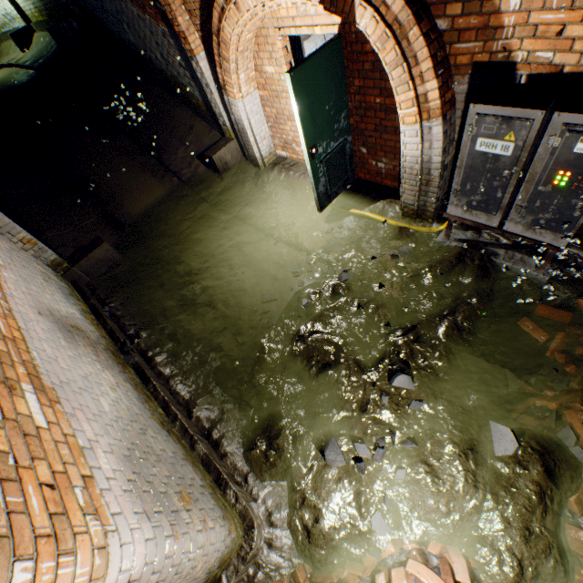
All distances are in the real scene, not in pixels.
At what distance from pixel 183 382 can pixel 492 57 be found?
493 cm

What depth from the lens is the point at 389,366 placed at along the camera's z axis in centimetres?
328

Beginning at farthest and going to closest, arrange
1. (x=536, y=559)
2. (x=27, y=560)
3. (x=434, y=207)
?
1. (x=434, y=207)
2. (x=536, y=559)
3. (x=27, y=560)

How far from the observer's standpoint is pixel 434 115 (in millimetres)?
3191

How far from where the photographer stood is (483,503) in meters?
2.52

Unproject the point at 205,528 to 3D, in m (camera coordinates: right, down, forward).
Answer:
(-0.62, 1.71, 2.10)

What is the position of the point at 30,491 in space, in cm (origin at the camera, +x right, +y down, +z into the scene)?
(-110, 84, 122)

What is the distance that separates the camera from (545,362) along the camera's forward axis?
323cm

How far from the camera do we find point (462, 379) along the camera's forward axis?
3.21m

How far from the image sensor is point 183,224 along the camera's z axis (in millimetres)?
6621

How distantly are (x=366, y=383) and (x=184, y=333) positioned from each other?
296cm

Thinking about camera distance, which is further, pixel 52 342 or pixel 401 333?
pixel 401 333

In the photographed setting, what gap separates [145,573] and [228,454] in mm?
1764

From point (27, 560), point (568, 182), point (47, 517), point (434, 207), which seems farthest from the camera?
point (434, 207)

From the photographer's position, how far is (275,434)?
323 cm

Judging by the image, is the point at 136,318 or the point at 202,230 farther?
the point at 202,230

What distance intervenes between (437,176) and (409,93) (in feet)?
3.44

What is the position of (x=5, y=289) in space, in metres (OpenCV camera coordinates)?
(-2.76, -0.02, 2.81)

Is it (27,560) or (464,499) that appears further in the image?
(464,499)

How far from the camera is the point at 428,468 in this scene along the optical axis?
270 cm

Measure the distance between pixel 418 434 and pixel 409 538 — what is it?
858 millimetres

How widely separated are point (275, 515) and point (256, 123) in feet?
20.0

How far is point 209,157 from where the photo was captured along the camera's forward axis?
6.36 m
